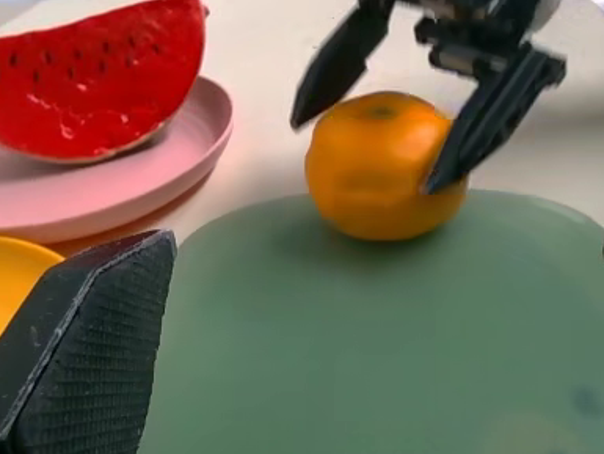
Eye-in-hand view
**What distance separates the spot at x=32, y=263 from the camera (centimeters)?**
28.3 centimeters

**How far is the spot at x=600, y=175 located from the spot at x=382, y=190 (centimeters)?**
14.6 centimeters

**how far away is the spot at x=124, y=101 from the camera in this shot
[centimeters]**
37.6 centimeters

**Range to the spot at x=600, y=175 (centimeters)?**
32.4 centimeters

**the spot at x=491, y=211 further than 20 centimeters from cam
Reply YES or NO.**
YES

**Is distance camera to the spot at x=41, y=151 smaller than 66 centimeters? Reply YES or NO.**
YES

